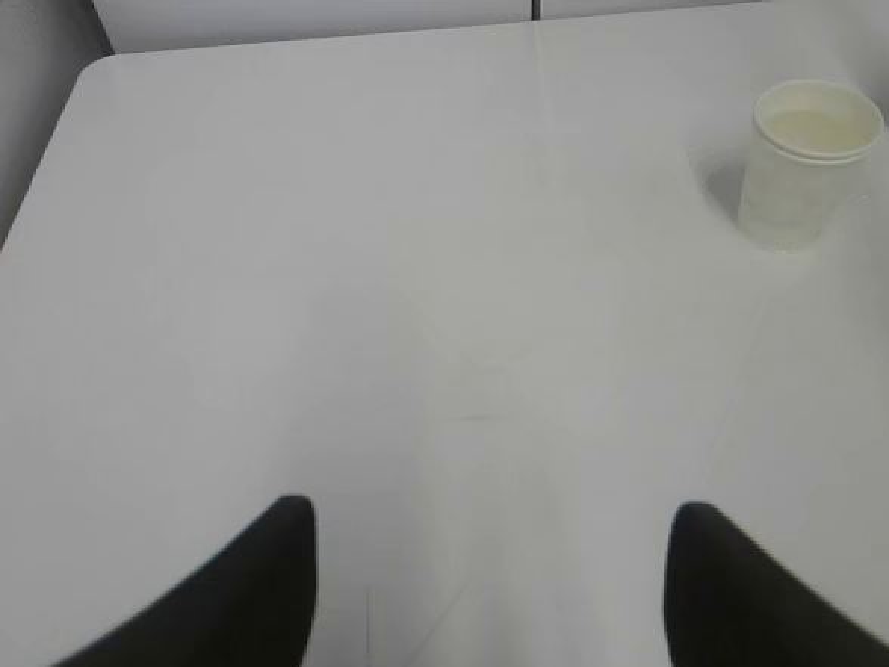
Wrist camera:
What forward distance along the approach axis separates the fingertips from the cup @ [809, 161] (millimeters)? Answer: 324 mm in the pointing direction.
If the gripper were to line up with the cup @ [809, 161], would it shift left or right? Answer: Right, I think.
